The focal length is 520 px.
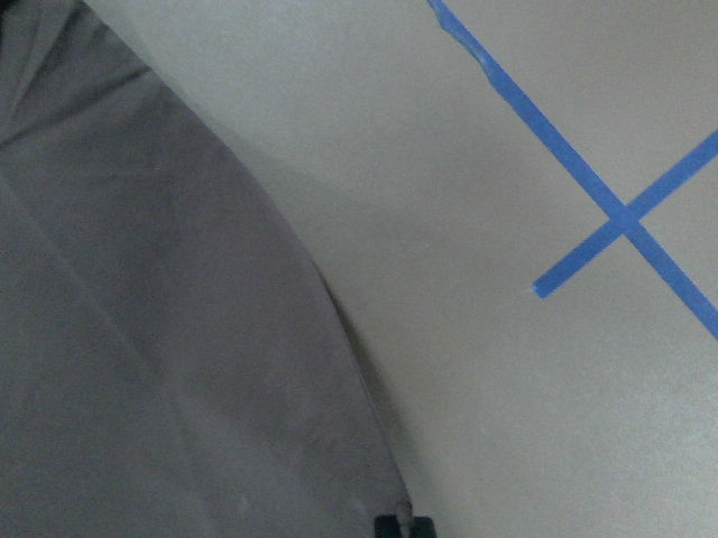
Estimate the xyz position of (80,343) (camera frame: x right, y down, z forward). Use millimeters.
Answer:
(-160, 43, 295)

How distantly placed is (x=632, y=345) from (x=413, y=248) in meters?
0.125

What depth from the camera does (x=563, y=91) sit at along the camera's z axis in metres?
0.278

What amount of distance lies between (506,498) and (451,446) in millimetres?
39

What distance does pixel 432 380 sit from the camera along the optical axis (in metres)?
0.281

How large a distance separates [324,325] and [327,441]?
0.196ft

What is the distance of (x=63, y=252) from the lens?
300mm

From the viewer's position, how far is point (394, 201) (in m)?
0.287

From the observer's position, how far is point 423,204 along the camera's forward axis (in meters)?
0.285

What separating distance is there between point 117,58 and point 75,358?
176mm

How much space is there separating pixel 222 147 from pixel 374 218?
0.317ft

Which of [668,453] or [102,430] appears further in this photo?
[102,430]

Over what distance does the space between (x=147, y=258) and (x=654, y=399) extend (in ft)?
0.934

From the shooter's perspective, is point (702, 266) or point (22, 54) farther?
point (22, 54)

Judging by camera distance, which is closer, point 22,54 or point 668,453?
point 668,453

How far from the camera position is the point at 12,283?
304 millimetres

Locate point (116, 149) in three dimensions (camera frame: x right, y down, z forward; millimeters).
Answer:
(-143, -69, 303)

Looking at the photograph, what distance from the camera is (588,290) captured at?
273 mm

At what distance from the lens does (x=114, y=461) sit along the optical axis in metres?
0.288

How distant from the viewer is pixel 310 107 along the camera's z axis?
0.962ft

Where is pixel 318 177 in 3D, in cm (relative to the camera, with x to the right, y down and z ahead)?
(-2.4, -5.0, 29.1)
